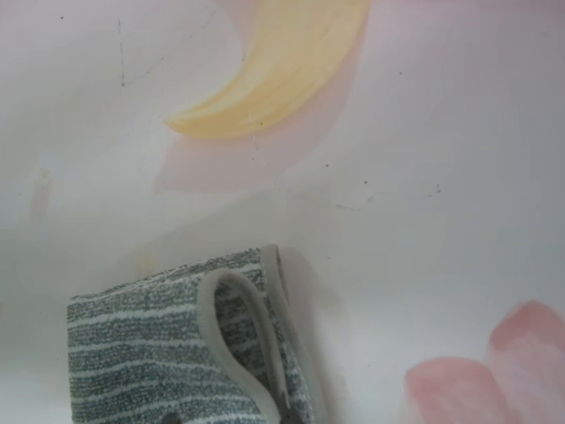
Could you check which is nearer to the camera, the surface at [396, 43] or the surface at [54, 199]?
surface at [396, 43]

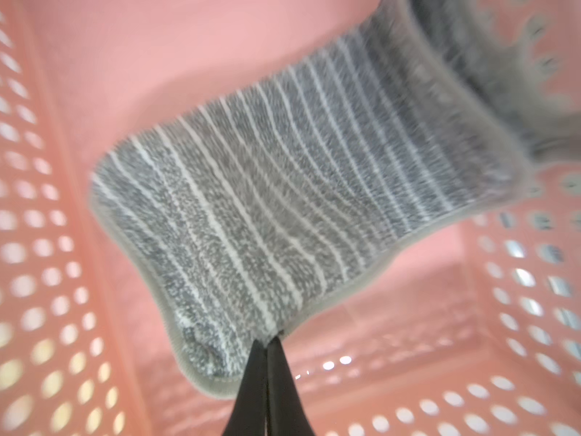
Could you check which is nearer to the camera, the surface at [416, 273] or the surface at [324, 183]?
surface at [324, 183]

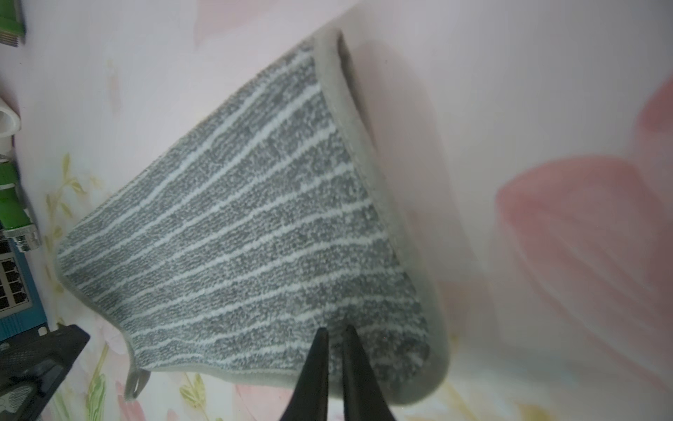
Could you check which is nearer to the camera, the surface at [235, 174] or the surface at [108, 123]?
surface at [235, 174]

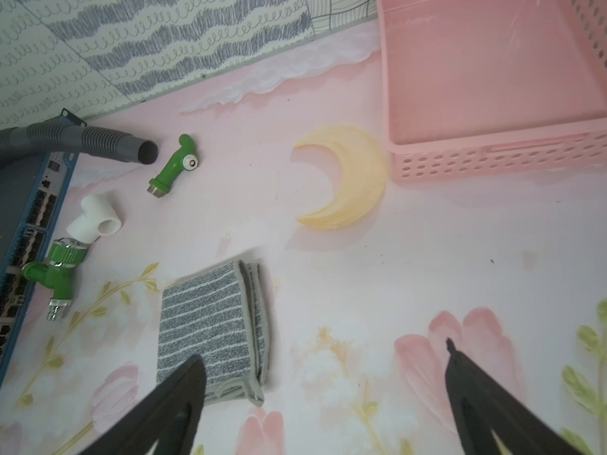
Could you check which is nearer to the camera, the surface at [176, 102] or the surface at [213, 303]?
surface at [213, 303]

